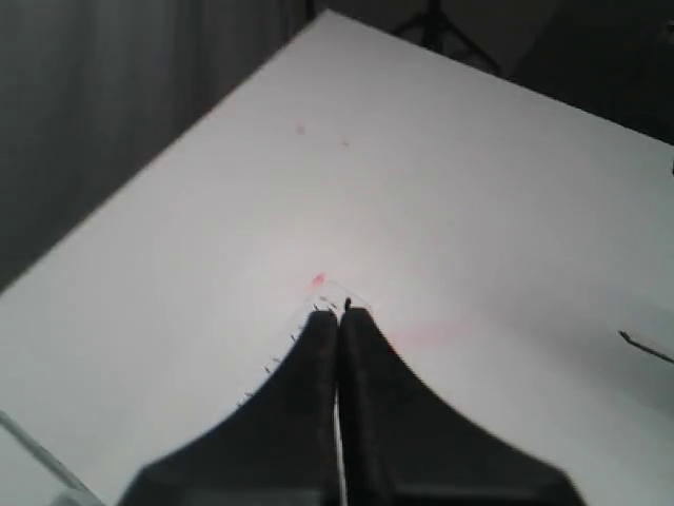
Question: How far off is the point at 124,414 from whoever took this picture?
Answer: 20.9 inches

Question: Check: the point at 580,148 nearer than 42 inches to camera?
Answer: Yes

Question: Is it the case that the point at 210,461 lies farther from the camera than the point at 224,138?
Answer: No

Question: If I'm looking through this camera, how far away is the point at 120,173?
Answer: 44.7 inches

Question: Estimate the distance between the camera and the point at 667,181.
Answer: 28.4 inches

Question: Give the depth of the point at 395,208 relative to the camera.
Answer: 27.1 inches

